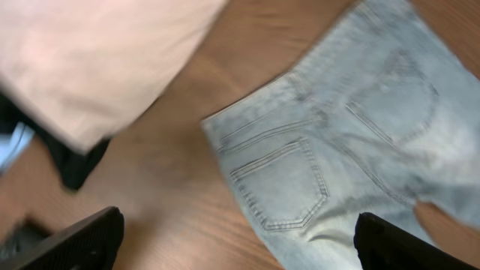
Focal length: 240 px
Are the gripper fingertips closer than 20 cm to the denim @ <349, 142>? True or false?
False.
